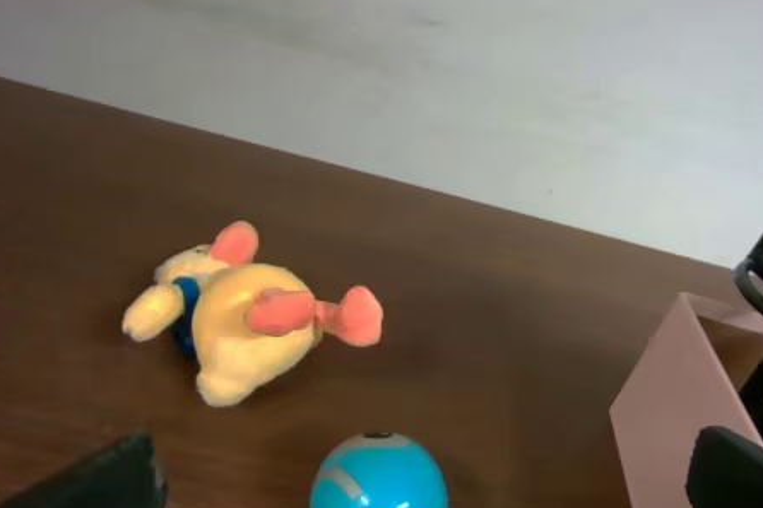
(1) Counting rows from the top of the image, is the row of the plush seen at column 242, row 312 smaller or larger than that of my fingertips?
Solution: smaller
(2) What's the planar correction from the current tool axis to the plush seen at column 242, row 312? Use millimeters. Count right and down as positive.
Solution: [-95, 72]
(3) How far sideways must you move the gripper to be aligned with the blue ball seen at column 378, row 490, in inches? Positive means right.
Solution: -0.8
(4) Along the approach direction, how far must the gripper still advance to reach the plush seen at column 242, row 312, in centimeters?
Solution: 16.7
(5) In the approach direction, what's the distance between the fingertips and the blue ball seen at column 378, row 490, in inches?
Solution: 3.3
